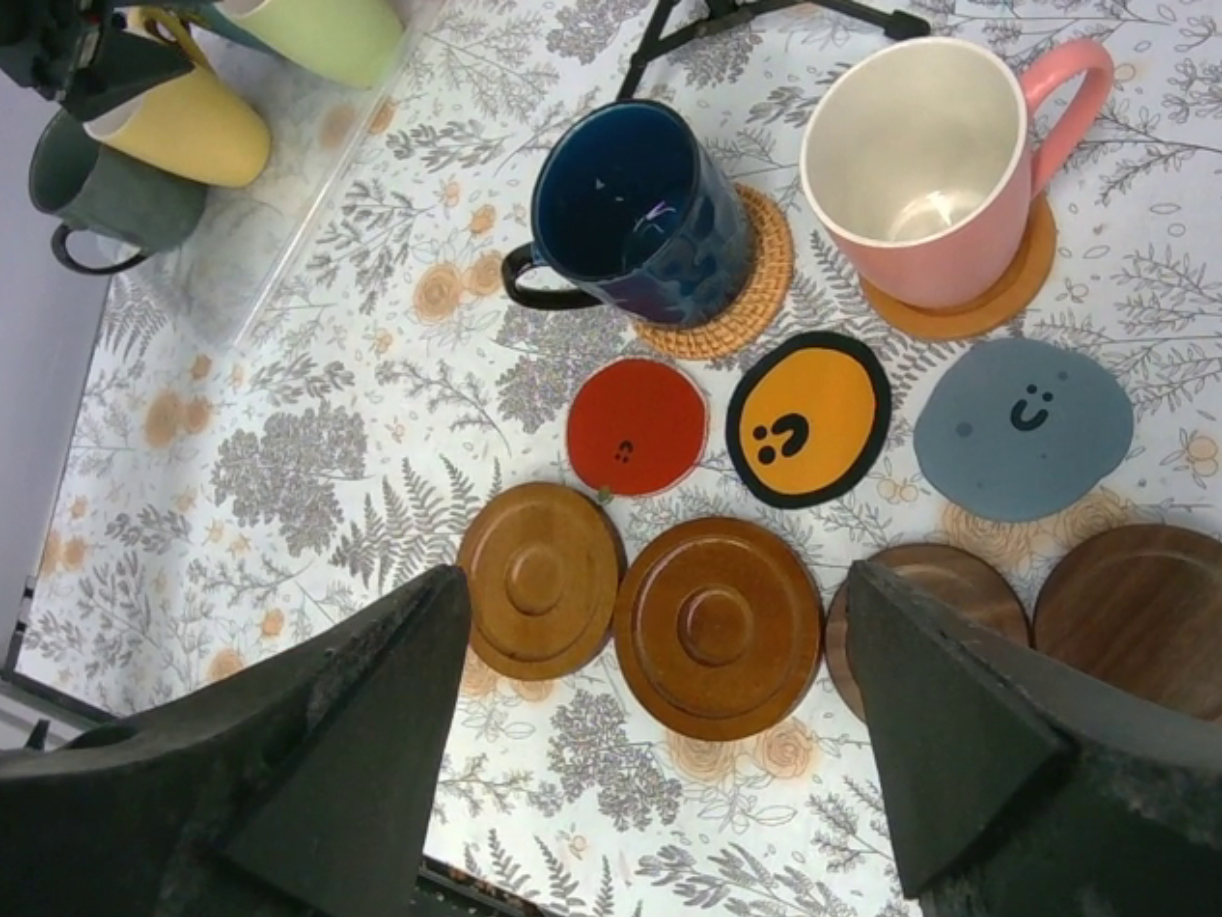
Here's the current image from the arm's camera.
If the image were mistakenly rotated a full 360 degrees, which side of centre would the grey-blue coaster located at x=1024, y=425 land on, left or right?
right
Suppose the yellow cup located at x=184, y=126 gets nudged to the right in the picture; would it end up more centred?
yes
